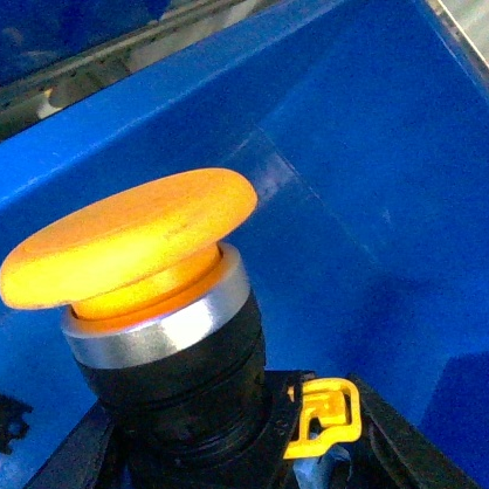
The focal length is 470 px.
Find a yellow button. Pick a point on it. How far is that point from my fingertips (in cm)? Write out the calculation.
Where the fingertips would meet: pixel (237, 391), depth ~ 10.0 cm
Yellow button: pixel (131, 250), depth ~ 6.4 cm
Forward = object depth - fingertip depth = 6.4 - 10.0 = -3.6 cm
Right of the fingertips ~ -1.7 cm
Down from the fingertips ~ -2.7 cm
Total distance = sqrt(forward**2 + right**2 + down**2) = sqrt((-3.6)**2 + (-1.7)**2 + (-2.7)**2) = 4.8 cm
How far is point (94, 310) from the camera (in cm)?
7.0
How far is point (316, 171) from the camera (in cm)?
40.8
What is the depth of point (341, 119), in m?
0.360
